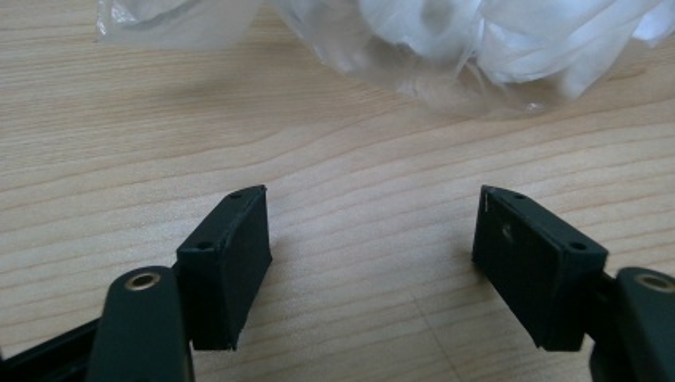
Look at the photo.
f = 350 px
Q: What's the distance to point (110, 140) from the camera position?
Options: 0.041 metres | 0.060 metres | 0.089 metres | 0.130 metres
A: 0.130 metres
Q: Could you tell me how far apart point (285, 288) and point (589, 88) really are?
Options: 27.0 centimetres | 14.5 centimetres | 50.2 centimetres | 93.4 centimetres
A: 14.5 centimetres
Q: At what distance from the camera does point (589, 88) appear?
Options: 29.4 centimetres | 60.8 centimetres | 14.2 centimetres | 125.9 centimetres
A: 14.2 centimetres
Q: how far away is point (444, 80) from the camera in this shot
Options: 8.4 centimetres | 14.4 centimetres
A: 14.4 centimetres
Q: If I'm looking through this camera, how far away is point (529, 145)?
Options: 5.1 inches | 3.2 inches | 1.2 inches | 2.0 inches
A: 5.1 inches
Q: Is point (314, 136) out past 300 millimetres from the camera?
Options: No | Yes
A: No
